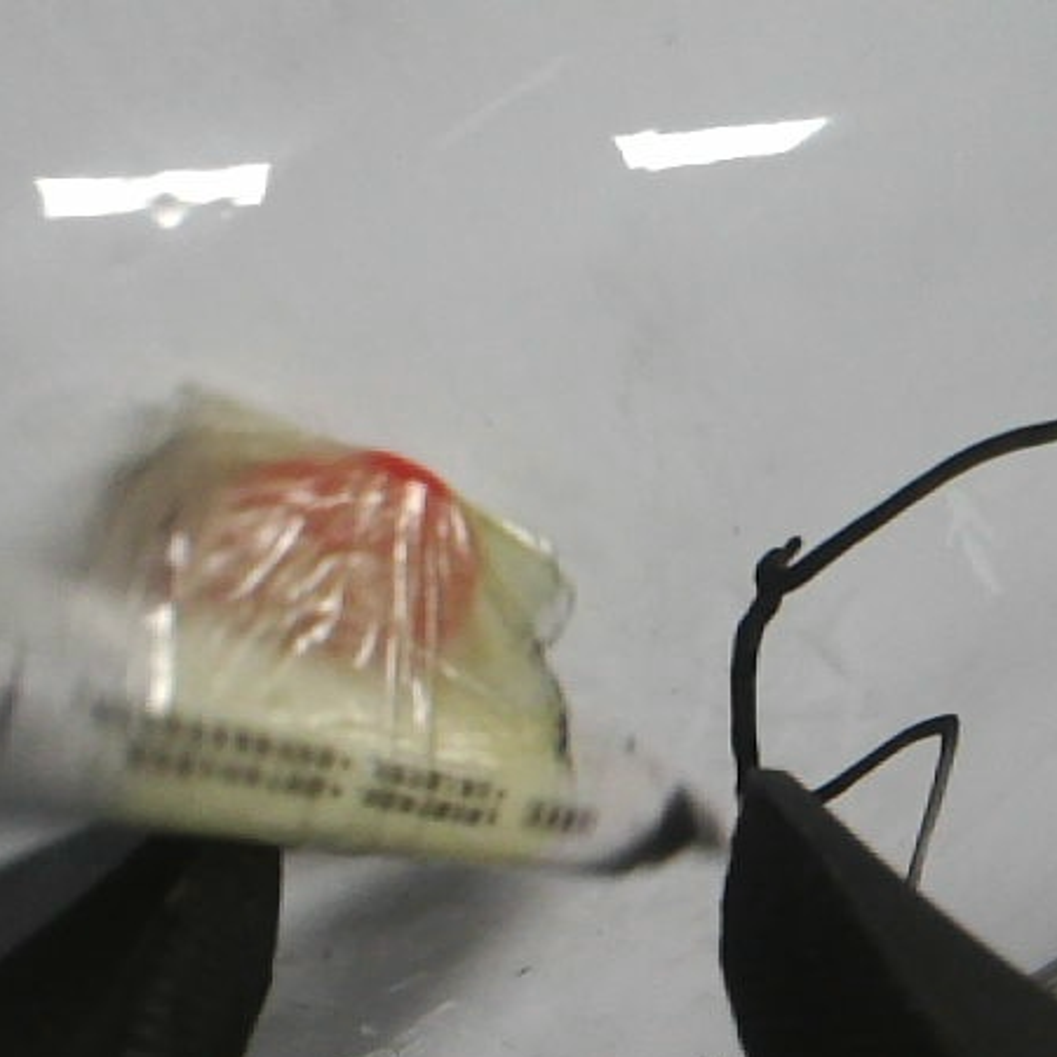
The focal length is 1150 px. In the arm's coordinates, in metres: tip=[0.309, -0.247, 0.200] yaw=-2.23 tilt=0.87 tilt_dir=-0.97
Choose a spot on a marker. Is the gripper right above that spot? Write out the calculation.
Marker: pixel (341, 731)
Spot straight below the gripper: (500, 846)
Error right in the image ≈ -0.023 m
Error up in the image ≈ 0.004 m
Image right, in the arm's axes = (cos(yaw), sin(yaw)) = (cos(-2.23), sin(-2.23)) = (-0.612, -0.790)
Image up, in the arm's axes = (-sin(yaw), cos(yaw)) = (0.790, -0.612)
Move = error right · image right + error up · image up = -0.023 · (-0.612, -0.790) + 0.004 · (0.790, -0.612) = (0.017, 0.016) m
Target = tip + move = (0.309, -0.247) + (0.017, 0.016) = (0.326, -0.231) m
Distance to move = √(0.017² + 0.016²) = 0.023 m
Lined up (within 0.02 m)? 0.023 ≥ 0.02, so no
